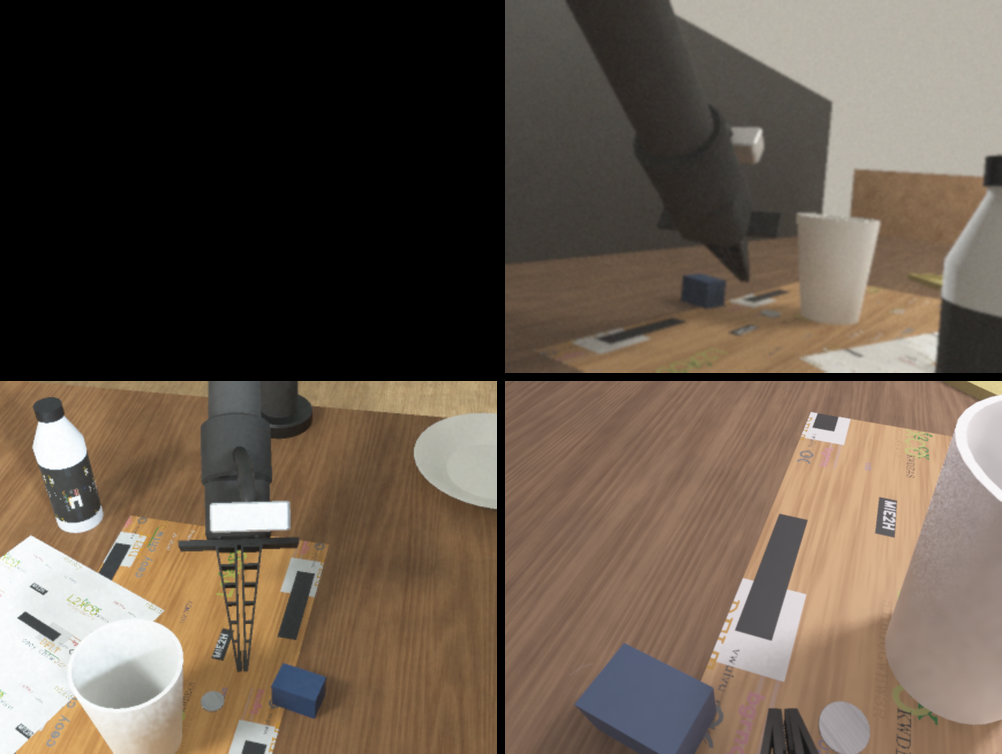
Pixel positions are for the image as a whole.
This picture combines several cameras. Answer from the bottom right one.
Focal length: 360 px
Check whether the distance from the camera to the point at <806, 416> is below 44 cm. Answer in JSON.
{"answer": true}
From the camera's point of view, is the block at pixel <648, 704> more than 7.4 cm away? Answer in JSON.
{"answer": true}
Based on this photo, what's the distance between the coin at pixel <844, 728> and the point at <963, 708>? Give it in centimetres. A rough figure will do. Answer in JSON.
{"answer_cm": 5}
